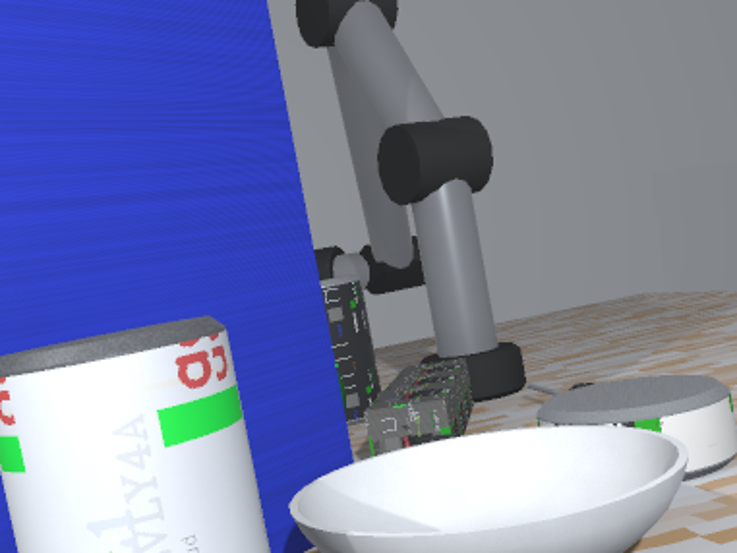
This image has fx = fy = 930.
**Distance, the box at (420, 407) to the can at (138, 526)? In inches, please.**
11.3

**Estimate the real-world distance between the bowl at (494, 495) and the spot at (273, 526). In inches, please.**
3.6

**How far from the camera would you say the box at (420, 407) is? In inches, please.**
20.2

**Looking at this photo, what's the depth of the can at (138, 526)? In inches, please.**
9.5

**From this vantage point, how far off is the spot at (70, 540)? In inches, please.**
9.5

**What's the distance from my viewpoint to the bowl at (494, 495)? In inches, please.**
15.3

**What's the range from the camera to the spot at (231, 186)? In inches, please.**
15.3

